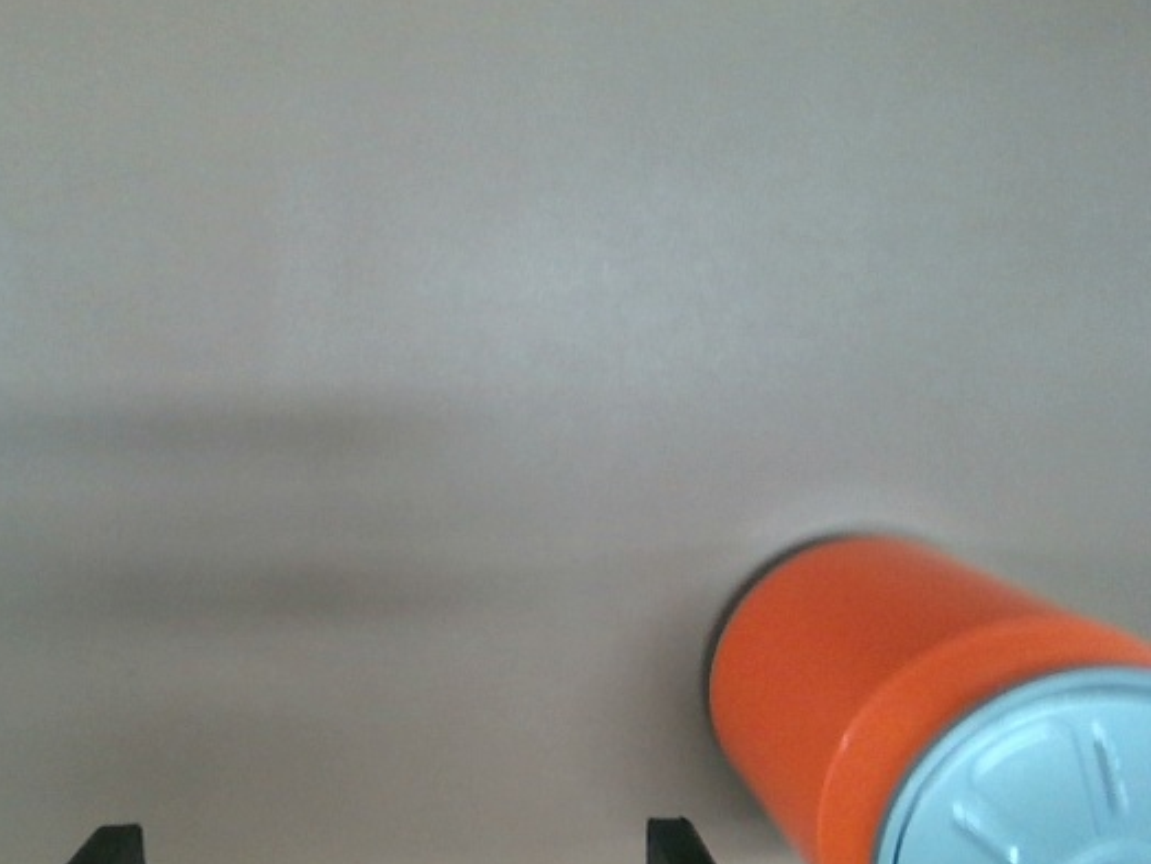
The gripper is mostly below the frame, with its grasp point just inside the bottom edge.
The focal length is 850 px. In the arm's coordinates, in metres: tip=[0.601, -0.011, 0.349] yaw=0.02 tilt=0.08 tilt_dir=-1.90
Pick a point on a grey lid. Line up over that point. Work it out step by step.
Grey lid: at (1015, 836)
Where the gripper would land: (444, 512)
Error right in the image: about 0.227 m
Error up in the image: about -0.096 m
Image right, in the arm's axes = (cos(yaw), sin(yaw)) = (cos(0.02), sin(0.02)) = (1.000, 0.020)
Image up, in the arm's axes = (-sin(yaw), cos(yaw)) = (-0.020, 1.000)
Move = error right * image right + error up * image up = 0.227 * (1.000, 0.020) + (-0.096) * (-0.020, 1.000) = (0.229, -0.091) m
Goal = tip + move = (0.601, -0.011) + (0.229, -0.091) = (0.830, -0.102) m
Length of the move = sqrt(0.229^2 + (-0.091)^2) = 0.246 m
Lined up to begin with (within 0.02 m)? 0.246 >= 0.02, so no
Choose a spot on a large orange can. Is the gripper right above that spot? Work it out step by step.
Large orange can: at (939, 728)
Where the gripper would land: (444, 512)
Error right in the image: about 0.198 m
Error up in the image: about -0.054 m
Image right, in the arm's axes = (cos(yaw), sin(yaw)) = (cos(0.02), sin(0.02)) = (1.000, 0.020)
Image up, in the arm's axes = (-sin(yaw), cos(yaw)) = (-0.020, 1.000)
Move = error right * image right + error up * image up = 0.198 * (1.000, 0.020) + (-0.054) * (-0.020, 1.000) = (0.199, -0.050) m
Goal = tip + move = (0.601, -0.011) + (0.199, -0.050) = (0.800, -0.061) m
Length of the move = sqrt(0.199^2 + (-0.050)^2) = 0.205 m
Lined up (within 0.02 m)? 0.205 >= 0.02, so no
